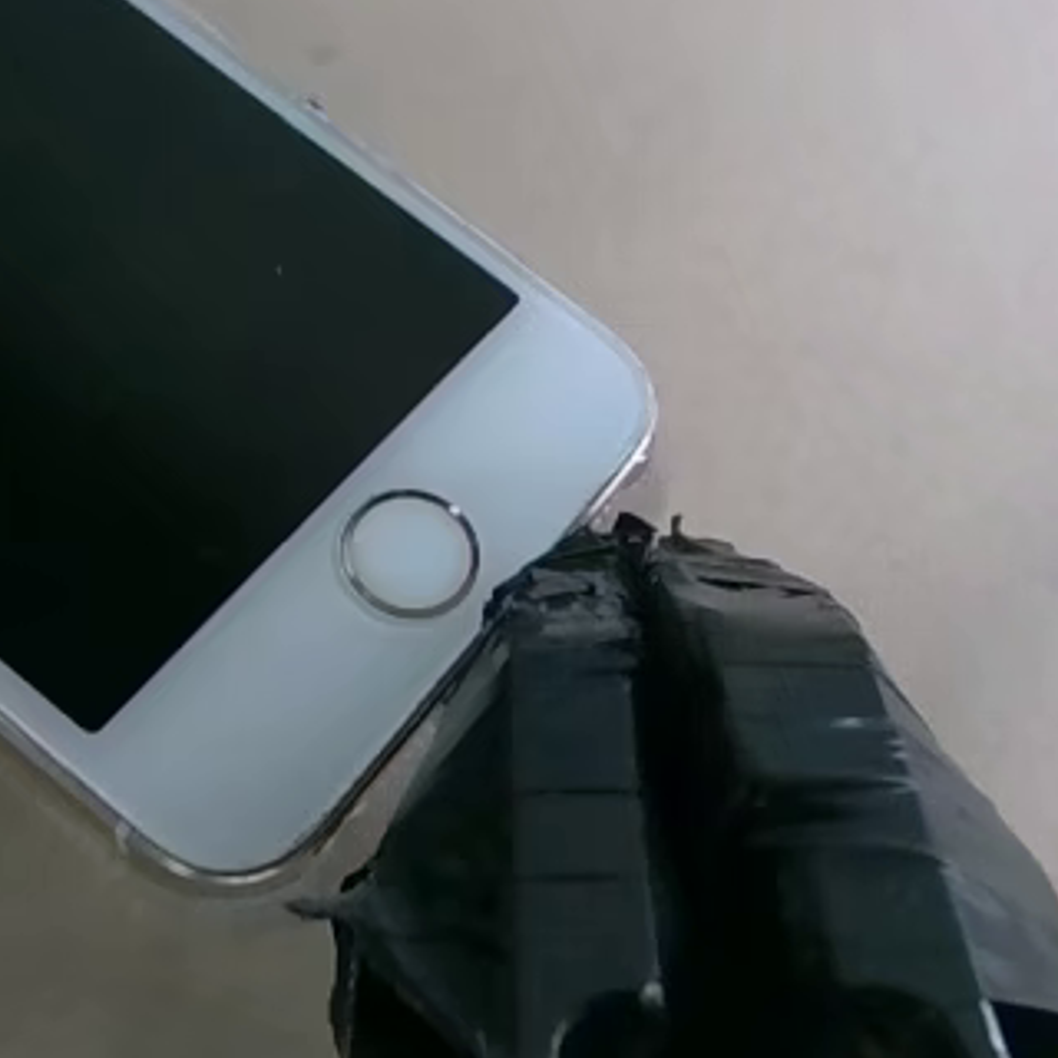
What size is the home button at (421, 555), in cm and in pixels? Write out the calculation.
Physical span ≈ 1.1 cm
Opposite edges: (342, 555), (477, 555)
Span in the image = 477 − 342 = 135 px
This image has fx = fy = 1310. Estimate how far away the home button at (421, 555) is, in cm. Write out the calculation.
Distance = focal length × physical span / span in the image = 1310 × 1.1 / 135 = 10.7 cm
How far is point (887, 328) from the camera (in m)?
0.131
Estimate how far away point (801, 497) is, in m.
0.120
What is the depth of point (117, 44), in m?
0.116
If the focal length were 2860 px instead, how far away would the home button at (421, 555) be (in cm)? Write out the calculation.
Distance = focal length × physical span / span in the image = 2860 × 1.1 / 135 = 23.3 cm
